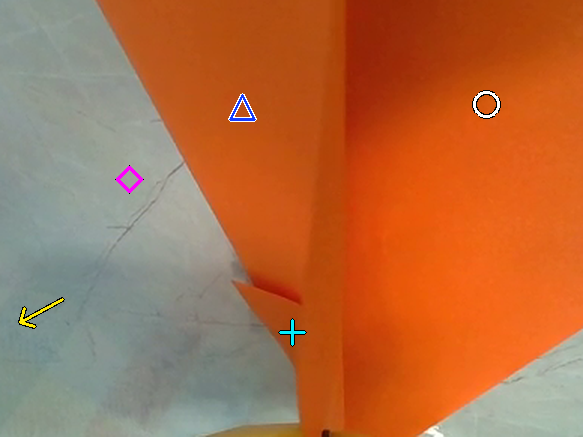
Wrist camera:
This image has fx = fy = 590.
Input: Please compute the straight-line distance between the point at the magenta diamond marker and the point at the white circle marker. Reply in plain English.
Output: In the real scene, the point at the magenta diamond marker and the point at the white circle marker are separated by 9.1cm, point to point.
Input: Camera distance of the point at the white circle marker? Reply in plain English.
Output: The range from the camera to the point at the white circle marker is 9.8cm.
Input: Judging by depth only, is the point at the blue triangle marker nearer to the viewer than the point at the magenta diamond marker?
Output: Yes.
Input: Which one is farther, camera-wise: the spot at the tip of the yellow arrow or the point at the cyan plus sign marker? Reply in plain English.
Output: Out of the spot at the tip of the yellow arrow and the point at the cyan plus sign marker, the one further from the camera is the spot at the tip of the yellow arrow.
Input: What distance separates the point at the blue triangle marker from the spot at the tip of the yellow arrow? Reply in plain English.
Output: Measured point to point, the point at the blue triangle marker and the spot at the tip of the yellow arrow are 16.5cm apart.
